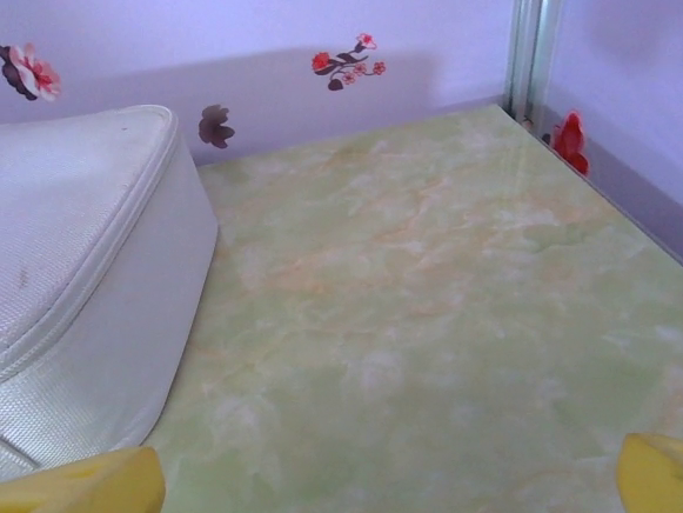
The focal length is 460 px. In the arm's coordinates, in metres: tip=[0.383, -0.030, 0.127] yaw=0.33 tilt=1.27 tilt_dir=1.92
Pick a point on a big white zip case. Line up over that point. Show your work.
Big white zip case: pixel (82, 294)
Going straight down, the gripper lands: below the picture
Offset right in the picture ~ -0.124 m
Offset up in the picture ~ 0.090 m
Picture right, in the arm's axes = (cos(yaw), sin(yaw)) = (cos(0.33), sin(0.33)) = (0.946, 0.324)
Picture up, in the arm's axes = (-sin(yaw), cos(yaw)) = (-0.324, 0.946)
Move = offset right * picture right + offset up * picture up = -0.124 * (0.946, 0.324) + 0.090 * (-0.324, 0.946) = (-0.146, 0.045) m
Target = tip + move = (0.383, -0.030) + (-0.146, 0.045) = (0.237, 0.015) m
Distance to move = sqrt((-0.146)**2 + 0.045**2) = 0.153 m
Lined up before the move (within 0.02 m)? 0.153 >= 0.02, so no
